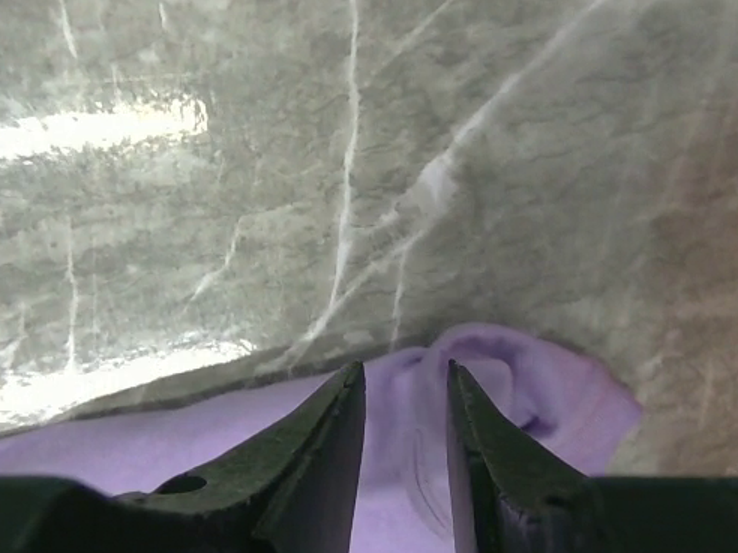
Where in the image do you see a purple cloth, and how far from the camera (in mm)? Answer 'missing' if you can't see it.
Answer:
x=533, y=384, 183 mm
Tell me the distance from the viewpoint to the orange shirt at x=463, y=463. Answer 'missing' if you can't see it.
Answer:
missing
